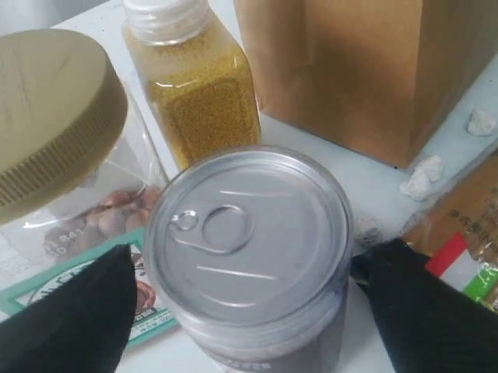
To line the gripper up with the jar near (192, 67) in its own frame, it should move 0.03 metres left and 0.05 metres up.
